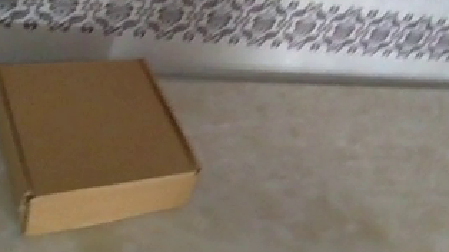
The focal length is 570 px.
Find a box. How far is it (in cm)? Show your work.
Position in the image: (96, 151)
Edge pixels: (4, 154), (173, 117)
Span in pixels = sqrt((173 - 4)**2 + (154 - 117)**2) = 173 px
Physical span ~ 15.5 cm
Distance from the camera = focal length * physical span / span in pixels = 570 * 15.5 / 173 = 51.1 cm
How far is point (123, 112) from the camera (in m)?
0.524
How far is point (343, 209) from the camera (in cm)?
58.8
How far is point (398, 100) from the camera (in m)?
0.775
